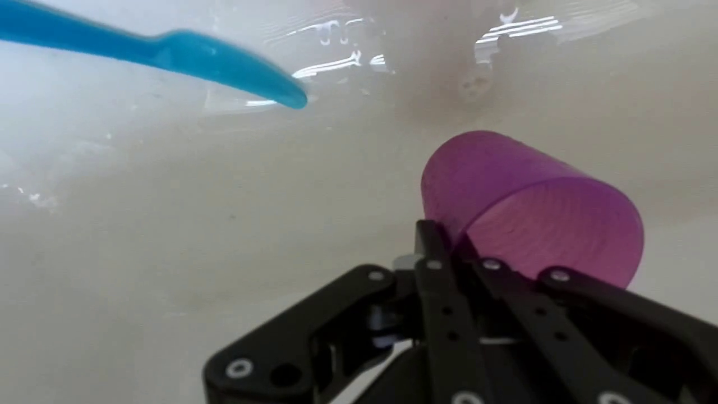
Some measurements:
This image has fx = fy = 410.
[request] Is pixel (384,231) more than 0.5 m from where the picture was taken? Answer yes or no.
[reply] No
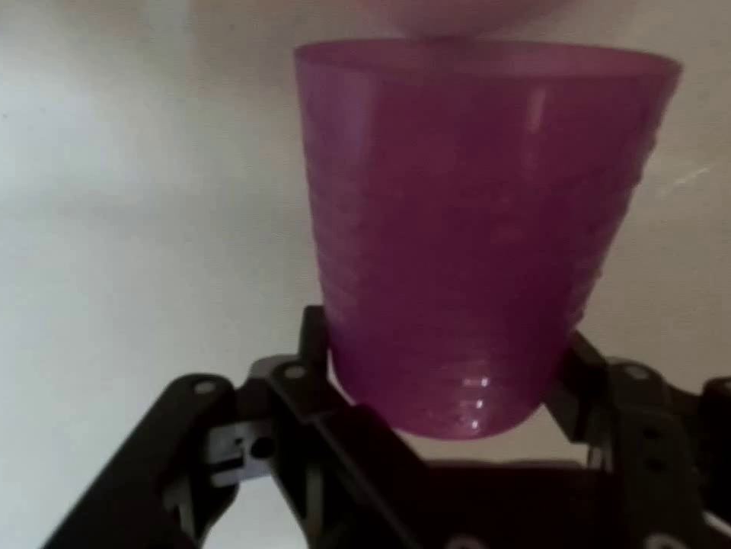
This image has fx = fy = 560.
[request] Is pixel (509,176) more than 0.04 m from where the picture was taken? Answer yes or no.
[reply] Yes
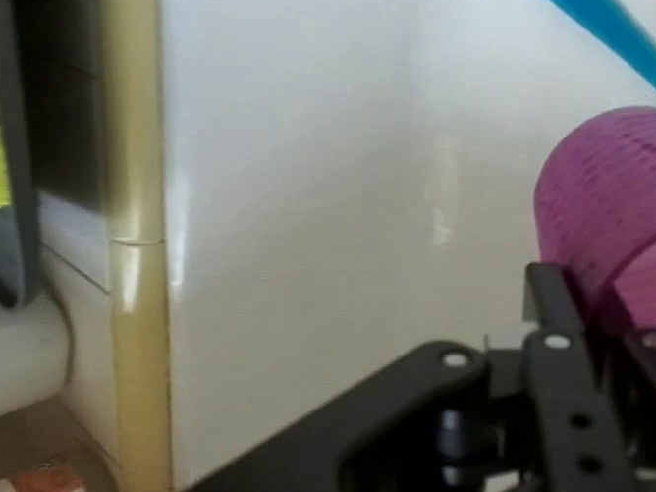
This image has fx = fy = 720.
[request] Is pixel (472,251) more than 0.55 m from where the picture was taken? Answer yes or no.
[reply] No
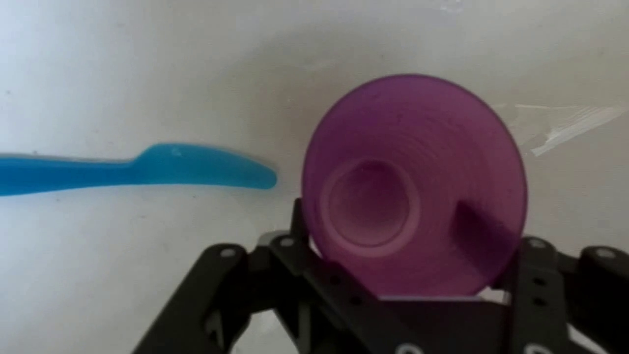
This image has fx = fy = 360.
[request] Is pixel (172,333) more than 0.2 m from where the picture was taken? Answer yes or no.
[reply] No
